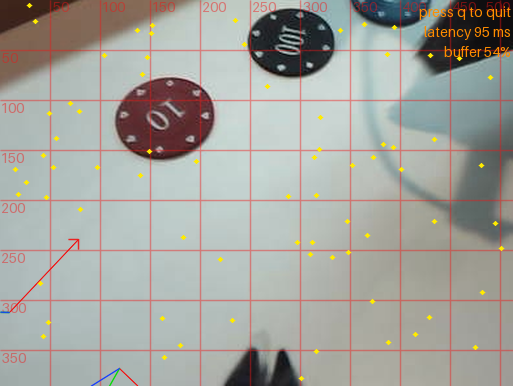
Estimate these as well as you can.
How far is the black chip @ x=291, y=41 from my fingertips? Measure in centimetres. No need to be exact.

19 centimeters

